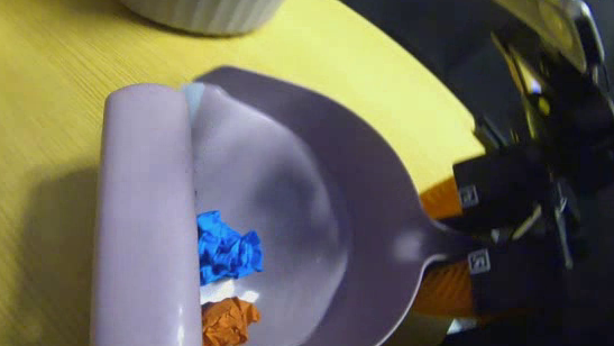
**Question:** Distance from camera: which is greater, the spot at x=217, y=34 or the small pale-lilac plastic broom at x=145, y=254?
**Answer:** The spot at x=217, y=34

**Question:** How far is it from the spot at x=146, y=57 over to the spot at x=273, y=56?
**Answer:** Approximately 11.9 cm

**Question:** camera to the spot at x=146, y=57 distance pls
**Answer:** Approximately 26.6 cm

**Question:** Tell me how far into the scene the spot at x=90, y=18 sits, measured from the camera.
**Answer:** Approximately 26.0 cm

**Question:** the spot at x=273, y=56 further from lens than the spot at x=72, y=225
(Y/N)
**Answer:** Y

